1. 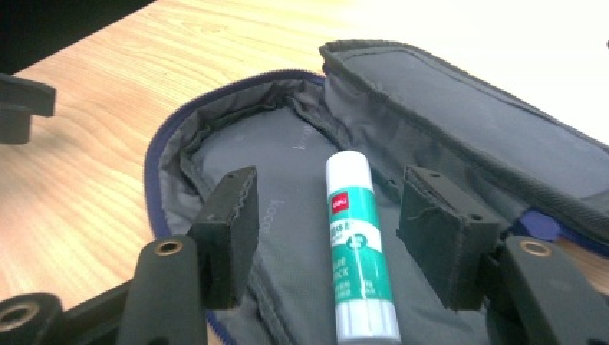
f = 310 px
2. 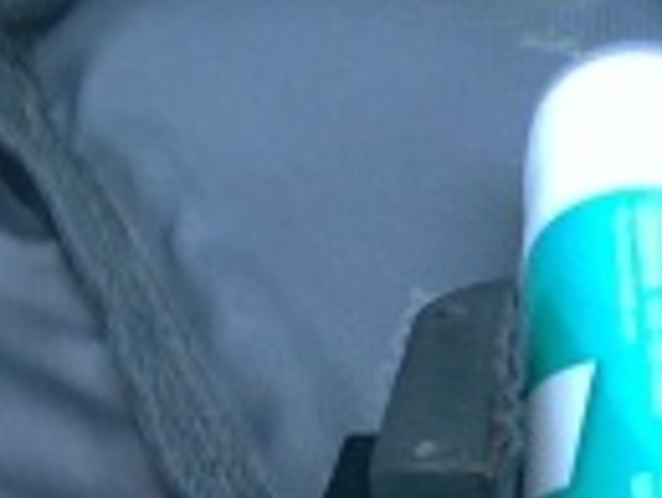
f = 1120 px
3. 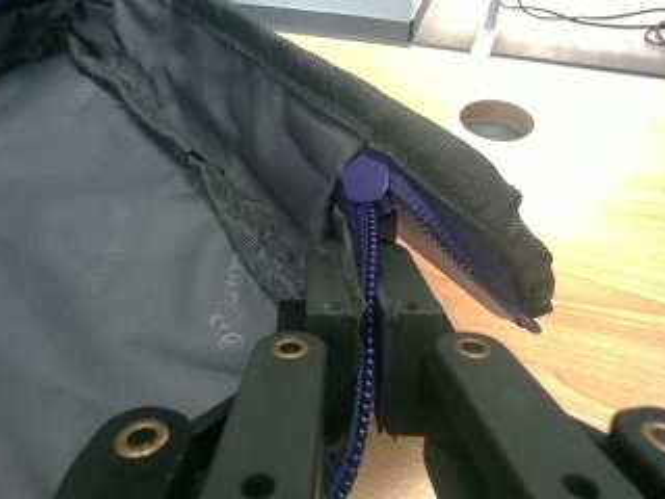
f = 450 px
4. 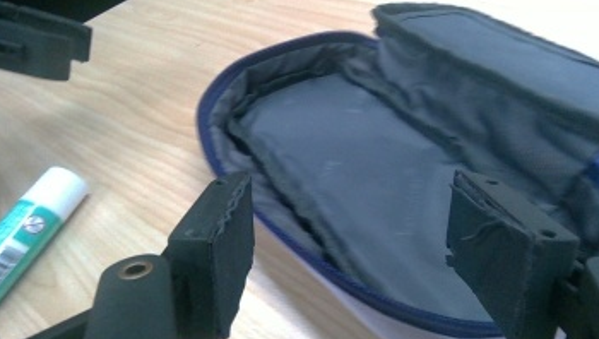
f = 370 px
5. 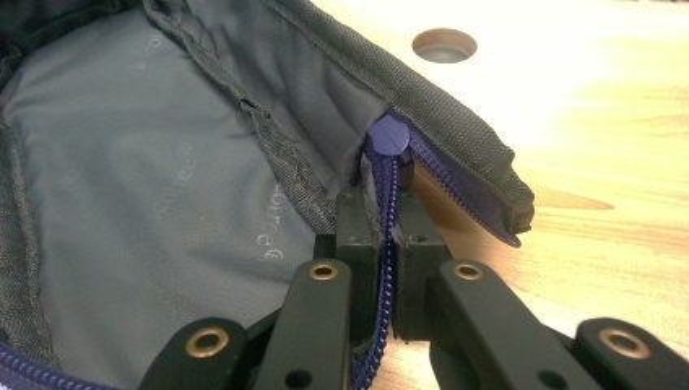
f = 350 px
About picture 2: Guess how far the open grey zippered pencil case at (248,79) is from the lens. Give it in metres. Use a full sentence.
The distance from the camera to the open grey zippered pencil case at (248,79) is 0.165 metres.
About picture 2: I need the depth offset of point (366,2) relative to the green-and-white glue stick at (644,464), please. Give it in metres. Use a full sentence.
Point (366,2) sits deeper in the scene than the green-and-white glue stick at (644,464), by 0.094 metres.
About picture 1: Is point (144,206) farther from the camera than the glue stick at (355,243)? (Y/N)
Y.
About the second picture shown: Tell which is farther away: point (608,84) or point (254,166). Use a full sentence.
Between point (608,84) and point (254,166), the object deeper in the scene is point (254,166).
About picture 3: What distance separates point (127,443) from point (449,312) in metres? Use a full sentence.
distance from point (127,443) to point (449,312) is roughly 0.179 metres
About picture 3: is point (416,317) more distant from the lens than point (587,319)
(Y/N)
N.
